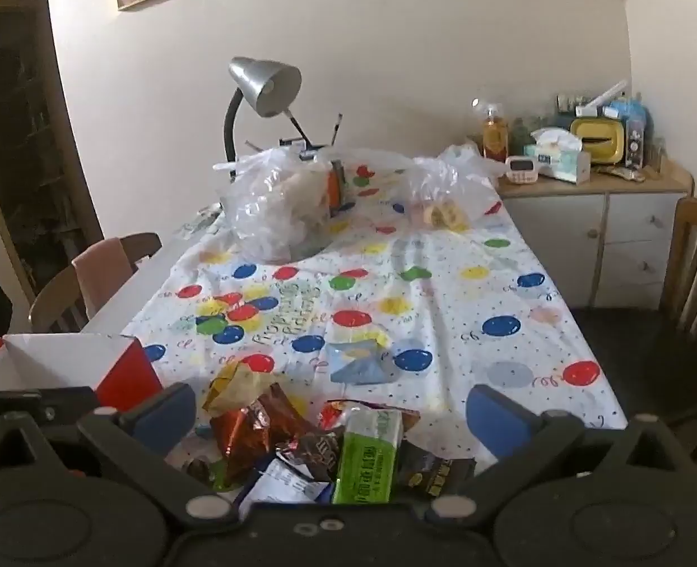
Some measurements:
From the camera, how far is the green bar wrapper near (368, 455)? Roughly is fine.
32cm
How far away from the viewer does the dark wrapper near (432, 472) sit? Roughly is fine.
31cm
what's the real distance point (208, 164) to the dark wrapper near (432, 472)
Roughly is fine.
113cm
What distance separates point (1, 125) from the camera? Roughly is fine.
210cm
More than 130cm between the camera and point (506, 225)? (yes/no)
no
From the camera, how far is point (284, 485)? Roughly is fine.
32cm
